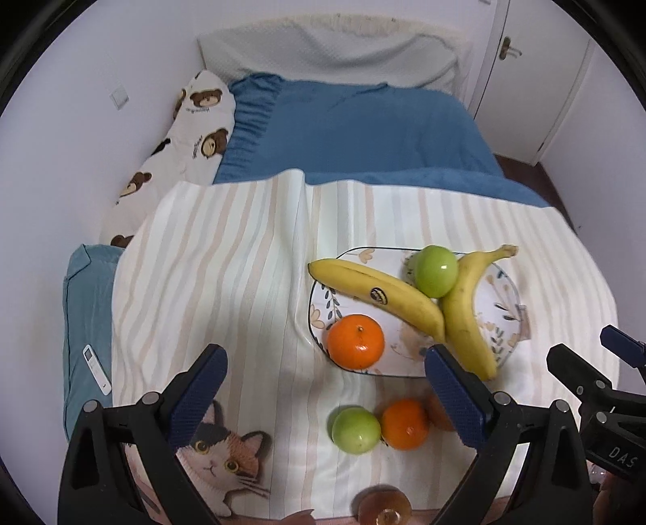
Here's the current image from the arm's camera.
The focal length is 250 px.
Depth to the spot at pixel x=374, y=481, please.
20.2 cm
How far is the orange @ x=355, y=341 from where the picture was taken?
23.7 cm
farther from camera: the spot at pixel x=128, y=172 or the spot at pixel x=283, y=324?
the spot at pixel x=128, y=172
Depth ordering question: the spot at pixel x=420, y=424 in front of the striped cloth @ x=226, y=259 relative to the camera?
yes
quick q: the spot at pixel x=384, y=432 under 48 cm from the cam?
yes
What's the as-the-crow-flies distance from the striped cloth @ x=226, y=259 to the spot at pixel x=283, y=324?
11.7 cm
Is the spot at pixel x=164, y=255 set back farther from the camera than the spot at pixel x=233, y=127?
no
how far is it the spot at pixel x=233, y=127 to the orange @ x=355, y=341
105.3 cm
